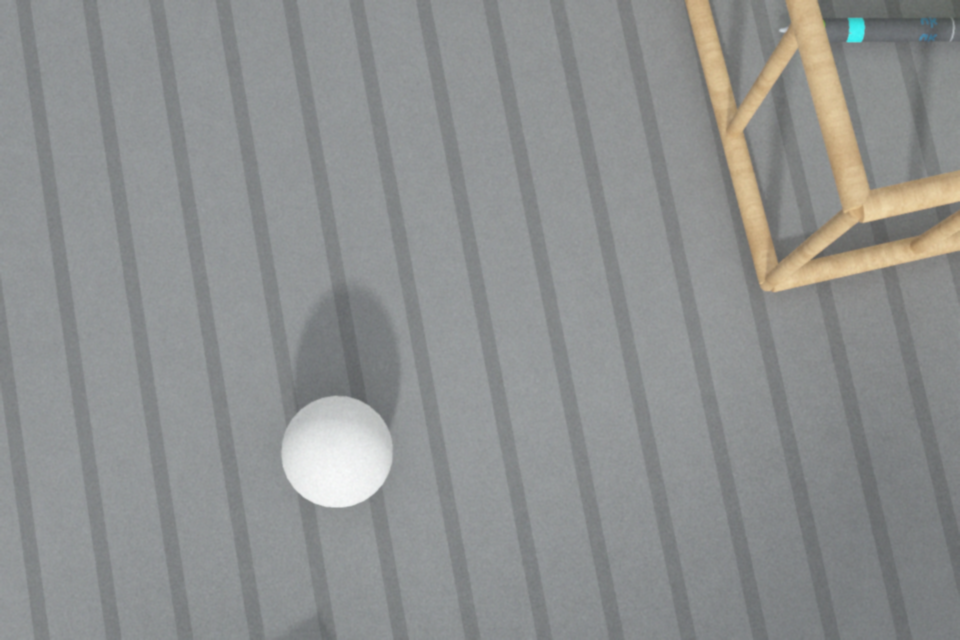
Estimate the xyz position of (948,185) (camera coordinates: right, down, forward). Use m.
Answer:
(0.118, -0.034, 0.328)

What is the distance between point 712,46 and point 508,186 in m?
0.08

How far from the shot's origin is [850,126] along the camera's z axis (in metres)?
0.33

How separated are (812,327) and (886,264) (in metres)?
0.03

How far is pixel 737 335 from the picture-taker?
436 mm

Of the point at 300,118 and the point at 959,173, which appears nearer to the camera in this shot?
the point at 959,173

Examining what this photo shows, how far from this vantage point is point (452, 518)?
1.403 feet

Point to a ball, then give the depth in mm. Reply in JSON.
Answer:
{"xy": [337, 451], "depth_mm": 396}

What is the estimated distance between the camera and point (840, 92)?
33.3cm

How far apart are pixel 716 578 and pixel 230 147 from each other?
217 mm

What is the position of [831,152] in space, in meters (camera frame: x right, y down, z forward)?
(0.089, -0.043, 0.332)

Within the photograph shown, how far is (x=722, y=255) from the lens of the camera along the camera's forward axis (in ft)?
1.45

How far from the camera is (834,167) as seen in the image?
0.33 metres

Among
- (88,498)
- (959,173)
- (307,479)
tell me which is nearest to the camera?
(959,173)

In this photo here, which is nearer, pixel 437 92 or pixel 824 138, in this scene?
pixel 824 138

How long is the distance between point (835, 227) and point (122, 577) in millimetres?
250

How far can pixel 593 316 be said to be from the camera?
17.22 inches

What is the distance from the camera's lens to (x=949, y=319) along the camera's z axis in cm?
43.7
